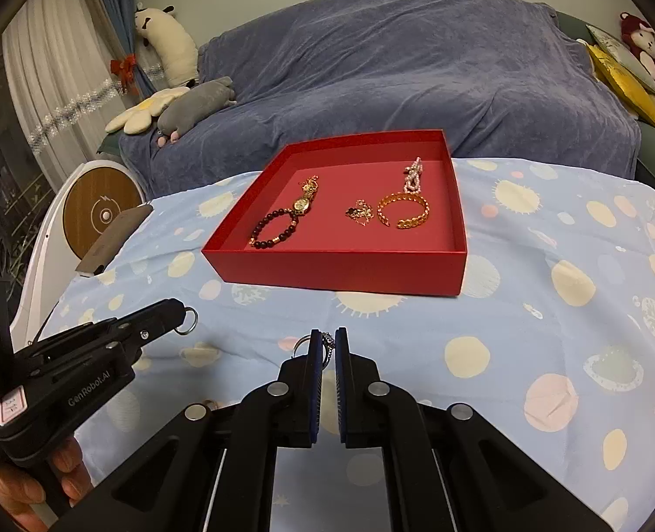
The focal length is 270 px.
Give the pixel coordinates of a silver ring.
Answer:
(301, 345)

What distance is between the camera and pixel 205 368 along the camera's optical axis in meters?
0.209

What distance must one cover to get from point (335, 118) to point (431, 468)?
843mm

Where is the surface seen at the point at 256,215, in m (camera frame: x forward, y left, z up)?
(0.331, 0.091, 0.064)

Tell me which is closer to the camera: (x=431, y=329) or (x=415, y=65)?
(x=431, y=329)

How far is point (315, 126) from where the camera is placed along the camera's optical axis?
756mm

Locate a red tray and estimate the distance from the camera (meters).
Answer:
[340,272], 0.212 meters

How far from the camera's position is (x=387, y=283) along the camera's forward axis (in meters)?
0.209

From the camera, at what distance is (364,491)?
0.399 feet

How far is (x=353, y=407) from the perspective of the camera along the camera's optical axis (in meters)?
0.073

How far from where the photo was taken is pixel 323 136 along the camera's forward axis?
30.08 inches

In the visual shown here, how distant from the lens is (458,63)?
2.437 ft

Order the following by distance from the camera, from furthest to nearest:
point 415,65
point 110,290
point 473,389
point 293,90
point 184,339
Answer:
point 293,90
point 415,65
point 110,290
point 184,339
point 473,389

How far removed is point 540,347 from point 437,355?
0.086m

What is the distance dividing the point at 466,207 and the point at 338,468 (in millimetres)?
275

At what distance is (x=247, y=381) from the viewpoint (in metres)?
0.195

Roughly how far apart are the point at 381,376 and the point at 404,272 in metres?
0.077

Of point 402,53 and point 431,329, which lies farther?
point 402,53

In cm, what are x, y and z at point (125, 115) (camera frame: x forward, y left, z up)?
(91.9, 103.1, 76.8)
